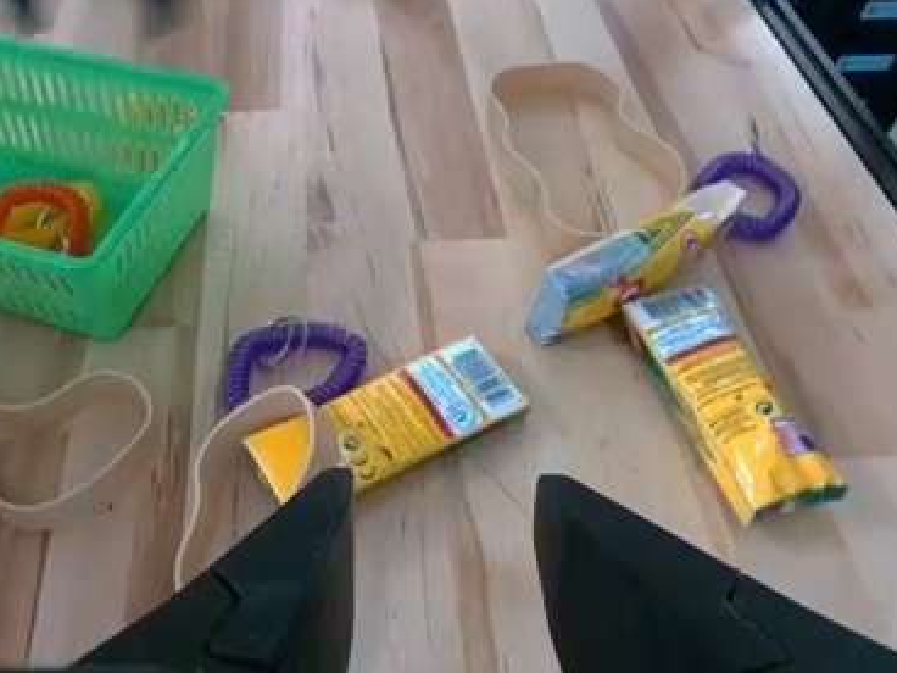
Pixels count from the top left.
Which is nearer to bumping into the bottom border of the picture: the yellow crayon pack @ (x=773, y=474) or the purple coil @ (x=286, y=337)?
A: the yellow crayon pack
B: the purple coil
A

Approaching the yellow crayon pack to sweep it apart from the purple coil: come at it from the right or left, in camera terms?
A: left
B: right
A

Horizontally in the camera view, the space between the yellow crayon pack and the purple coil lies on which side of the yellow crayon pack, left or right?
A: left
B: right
A

